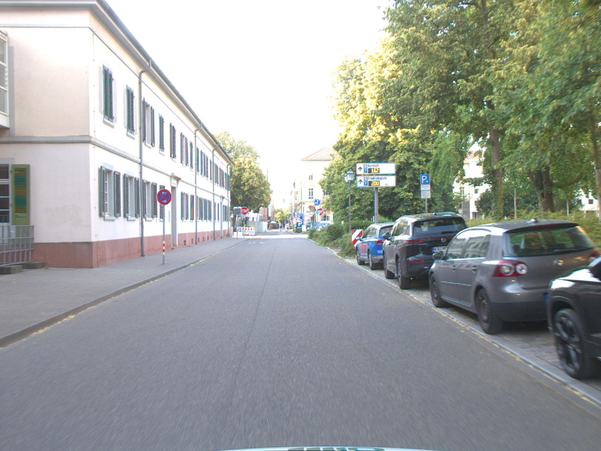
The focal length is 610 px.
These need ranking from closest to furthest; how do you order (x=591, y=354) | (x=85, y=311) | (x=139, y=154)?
(x=591, y=354) < (x=85, y=311) < (x=139, y=154)

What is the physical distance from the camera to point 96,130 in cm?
2049

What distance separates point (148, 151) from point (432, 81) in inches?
574

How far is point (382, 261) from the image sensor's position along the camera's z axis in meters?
19.6

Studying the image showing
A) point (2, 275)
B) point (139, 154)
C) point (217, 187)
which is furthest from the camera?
point (217, 187)

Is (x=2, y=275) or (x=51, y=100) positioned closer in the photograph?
(x=2, y=275)

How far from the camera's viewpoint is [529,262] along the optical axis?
8011mm

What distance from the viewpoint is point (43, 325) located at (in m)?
9.37

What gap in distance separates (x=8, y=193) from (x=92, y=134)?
10.9 ft

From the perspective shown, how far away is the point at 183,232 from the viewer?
3748 centimetres

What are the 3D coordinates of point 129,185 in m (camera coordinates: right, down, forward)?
(-7.20, -1.59, 25.58)

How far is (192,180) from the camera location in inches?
1636

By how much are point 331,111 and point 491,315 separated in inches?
2149

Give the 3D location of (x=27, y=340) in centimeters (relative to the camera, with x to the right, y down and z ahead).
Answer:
(-375, 151, 838)

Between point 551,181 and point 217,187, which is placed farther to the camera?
point 217,187

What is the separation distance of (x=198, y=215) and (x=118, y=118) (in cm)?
2230

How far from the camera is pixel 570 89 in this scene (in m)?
12.4

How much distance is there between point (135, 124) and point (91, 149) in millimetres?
6085

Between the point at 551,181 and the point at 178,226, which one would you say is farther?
the point at 178,226

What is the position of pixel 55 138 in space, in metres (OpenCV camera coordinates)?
(-7.95, -2.68, 19.73)

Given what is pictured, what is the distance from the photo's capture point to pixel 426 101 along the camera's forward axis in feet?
65.0

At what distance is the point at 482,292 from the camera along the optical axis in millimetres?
8805

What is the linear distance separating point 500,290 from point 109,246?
16.5 metres
